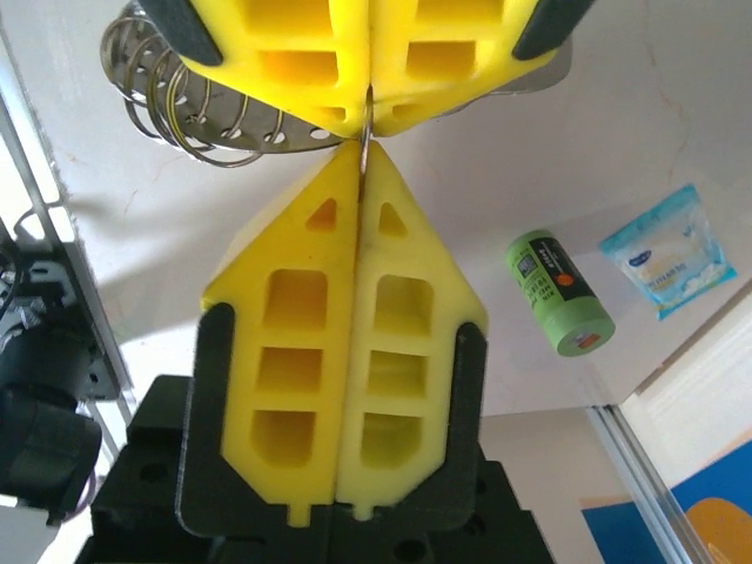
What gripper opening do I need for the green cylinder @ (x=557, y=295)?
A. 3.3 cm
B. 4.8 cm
B
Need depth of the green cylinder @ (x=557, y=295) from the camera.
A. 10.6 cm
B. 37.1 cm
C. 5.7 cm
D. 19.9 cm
B
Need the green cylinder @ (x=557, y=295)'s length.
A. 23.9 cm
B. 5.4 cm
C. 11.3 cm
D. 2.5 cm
C
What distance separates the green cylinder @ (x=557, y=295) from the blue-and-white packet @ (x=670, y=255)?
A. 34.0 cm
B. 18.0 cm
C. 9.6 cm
B
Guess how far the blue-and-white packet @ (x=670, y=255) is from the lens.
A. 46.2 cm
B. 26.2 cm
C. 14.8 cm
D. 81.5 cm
A
